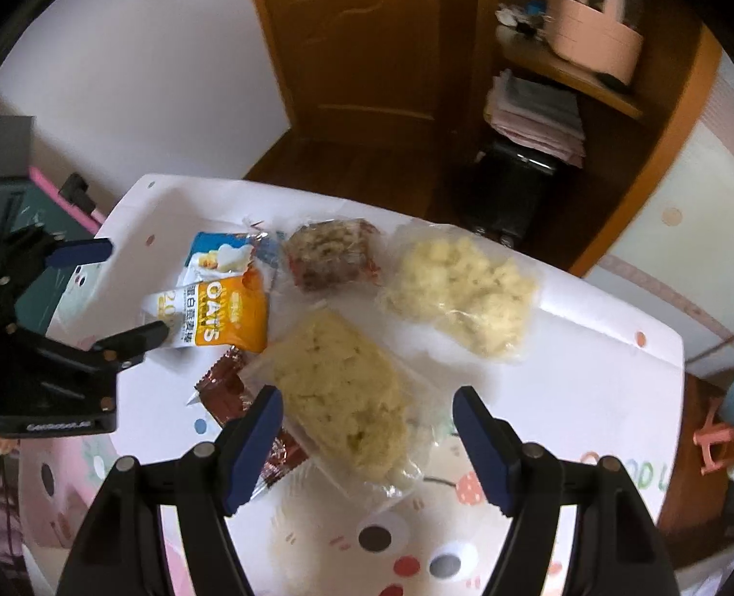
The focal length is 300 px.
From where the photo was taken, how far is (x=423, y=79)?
0.900 m

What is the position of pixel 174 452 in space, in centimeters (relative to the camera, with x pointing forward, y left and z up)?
(14.9, 13.2, -10.3)

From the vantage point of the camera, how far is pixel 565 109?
586mm

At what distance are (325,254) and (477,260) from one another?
90 millimetres

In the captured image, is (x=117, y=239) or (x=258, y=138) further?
(x=258, y=138)

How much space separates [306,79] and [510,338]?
4.593 feet

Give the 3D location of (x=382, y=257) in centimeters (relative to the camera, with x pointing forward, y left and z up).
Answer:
(18.6, -1.0, 2.6)

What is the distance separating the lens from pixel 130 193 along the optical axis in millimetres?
292

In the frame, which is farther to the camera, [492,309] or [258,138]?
[258,138]

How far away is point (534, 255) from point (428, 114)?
0.715m

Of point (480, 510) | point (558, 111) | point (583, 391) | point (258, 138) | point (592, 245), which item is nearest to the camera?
point (480, 510)

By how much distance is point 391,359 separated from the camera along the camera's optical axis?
14.1cm

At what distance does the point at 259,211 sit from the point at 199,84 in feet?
3.258

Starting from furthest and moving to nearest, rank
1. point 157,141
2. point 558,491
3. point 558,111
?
point 157,141, point 558,111, point 558,491

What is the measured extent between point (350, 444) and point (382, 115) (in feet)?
4.336

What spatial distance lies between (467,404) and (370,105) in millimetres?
1334

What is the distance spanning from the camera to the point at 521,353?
0.528ft

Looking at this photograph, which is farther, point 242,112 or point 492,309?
point 242,112

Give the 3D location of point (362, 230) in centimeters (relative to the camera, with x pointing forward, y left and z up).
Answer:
(18.1, 0.3, 4.2)

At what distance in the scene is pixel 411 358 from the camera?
16.7cm

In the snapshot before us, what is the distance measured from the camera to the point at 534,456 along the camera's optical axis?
6.3 centimetres

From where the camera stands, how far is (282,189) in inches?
9.52

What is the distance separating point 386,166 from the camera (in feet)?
3.880
